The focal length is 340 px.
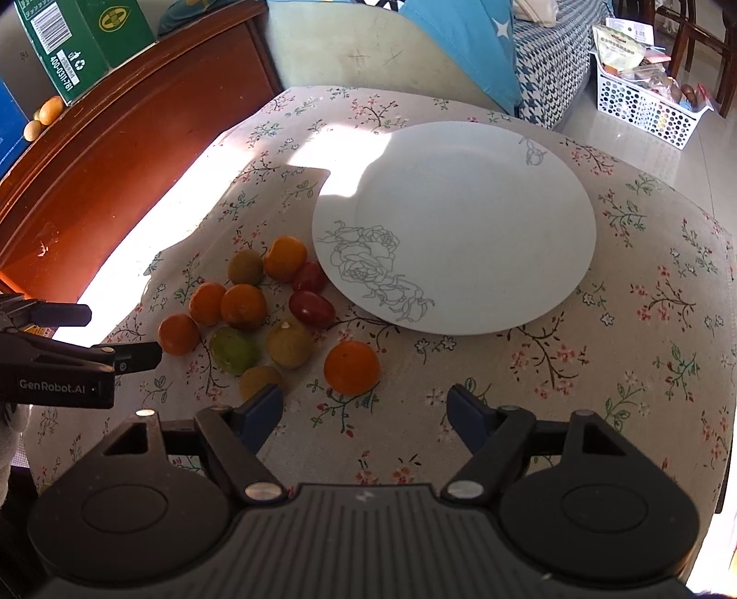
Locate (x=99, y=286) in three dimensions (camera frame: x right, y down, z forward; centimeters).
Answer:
(-29.7, -2.6, 30.1)

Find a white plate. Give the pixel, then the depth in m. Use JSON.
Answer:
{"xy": [484, 221], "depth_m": 0.225}

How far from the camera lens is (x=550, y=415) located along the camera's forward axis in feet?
0.525

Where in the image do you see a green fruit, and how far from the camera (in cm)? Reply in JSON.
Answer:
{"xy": [233, 348], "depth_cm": 19.8}

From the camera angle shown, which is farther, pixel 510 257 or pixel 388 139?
pixel 388 139

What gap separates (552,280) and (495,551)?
18.0 cm

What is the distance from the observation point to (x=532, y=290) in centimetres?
18.5

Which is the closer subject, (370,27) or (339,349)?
(339,349)

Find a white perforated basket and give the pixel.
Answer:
[645,106]

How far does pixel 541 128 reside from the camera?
0.859 ft

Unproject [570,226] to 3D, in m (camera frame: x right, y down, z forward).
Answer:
(0.141, -0.057, 0.199)

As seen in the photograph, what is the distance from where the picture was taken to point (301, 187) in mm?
287

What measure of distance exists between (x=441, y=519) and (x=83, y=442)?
311 mm

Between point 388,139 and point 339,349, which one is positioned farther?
point 388,139

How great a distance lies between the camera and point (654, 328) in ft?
0.538

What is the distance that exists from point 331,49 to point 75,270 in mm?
404

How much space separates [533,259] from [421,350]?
0.094 metres

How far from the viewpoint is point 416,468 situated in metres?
0.162

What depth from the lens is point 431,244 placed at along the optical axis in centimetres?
22.5

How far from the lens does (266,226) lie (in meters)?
0.274
